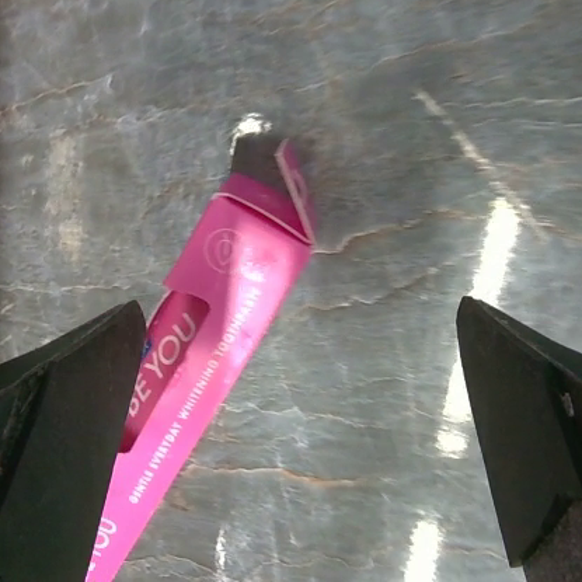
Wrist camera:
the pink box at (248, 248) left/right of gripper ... left
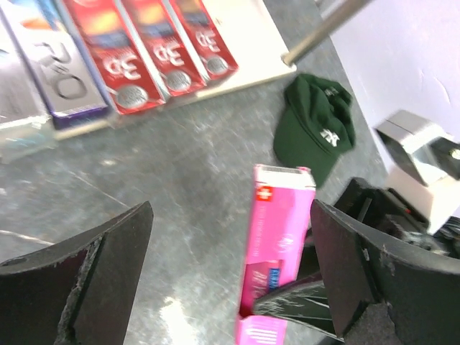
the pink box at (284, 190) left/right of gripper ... right
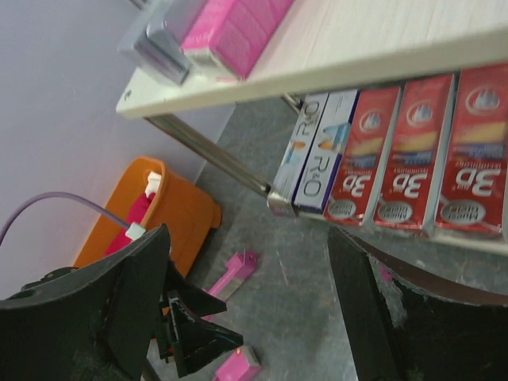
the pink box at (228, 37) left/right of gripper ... left
